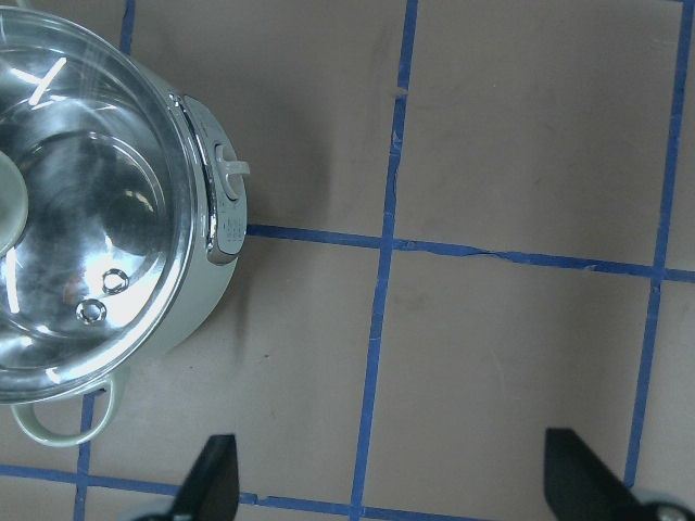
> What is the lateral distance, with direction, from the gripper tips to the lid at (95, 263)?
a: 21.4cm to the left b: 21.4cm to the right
a
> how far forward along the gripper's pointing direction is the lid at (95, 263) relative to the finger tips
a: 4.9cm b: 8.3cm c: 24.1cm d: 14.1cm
c
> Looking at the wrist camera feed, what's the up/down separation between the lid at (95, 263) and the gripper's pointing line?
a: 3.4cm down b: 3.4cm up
b
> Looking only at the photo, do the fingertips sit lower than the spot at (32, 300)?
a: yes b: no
a
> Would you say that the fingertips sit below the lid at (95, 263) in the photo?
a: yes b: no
a
